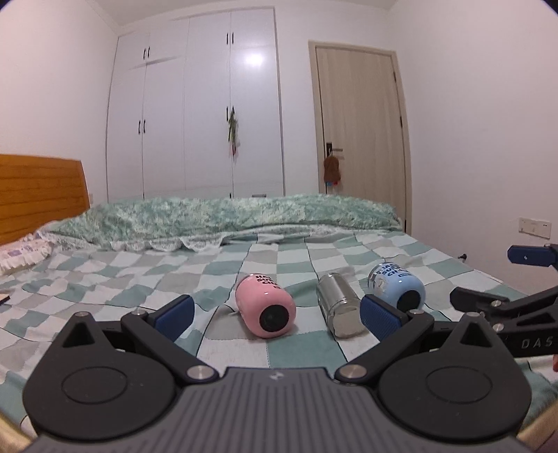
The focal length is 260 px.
**Question:** need distance the surface at (303, 174) to the surface at (145, 129)
[metres] Just the number.
**Answer:** 1.54

**Question:** closer to camera: the surface at (479, 185) or the surface at (145, 129)?
**Answer:** surface at (479, 185)

**Question:** Are the camera and the surface at (401, 63) less than 5 meters apart? Write 1 for yes and 0 for no.
**Answer:** 1

**Question:** Checking: how far is the surface at (303, 174) from my camera right now in metres? Just the number.
**Answer:** 2.23

**Question:** Tell me the distance from the viewpoint to the surface at (399, 91). [metres] Just the number.
**Answer:** 2.12

